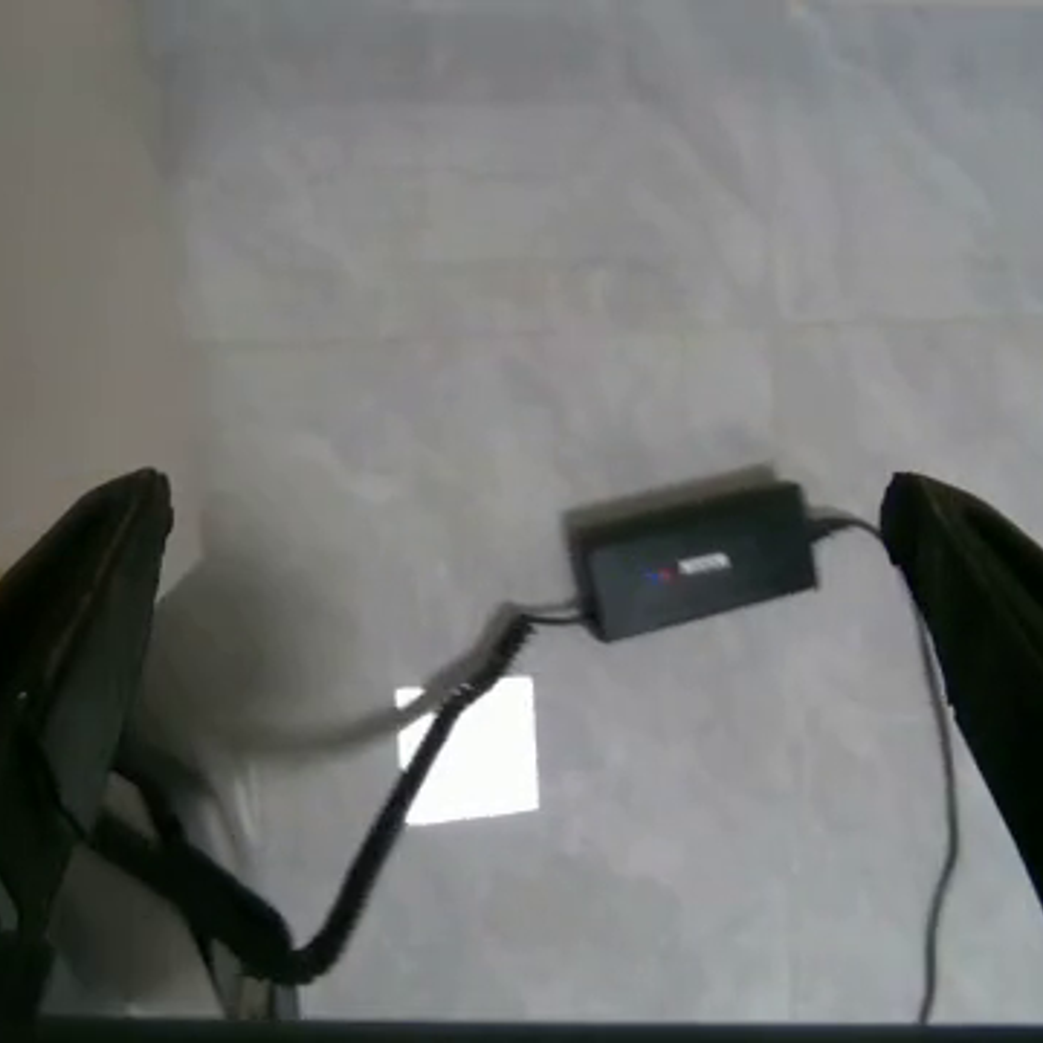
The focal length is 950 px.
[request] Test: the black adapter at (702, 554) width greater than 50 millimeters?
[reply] yep
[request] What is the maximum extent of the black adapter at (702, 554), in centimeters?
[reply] 20.3 centimeters
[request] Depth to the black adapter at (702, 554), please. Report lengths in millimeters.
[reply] 790 millimeters
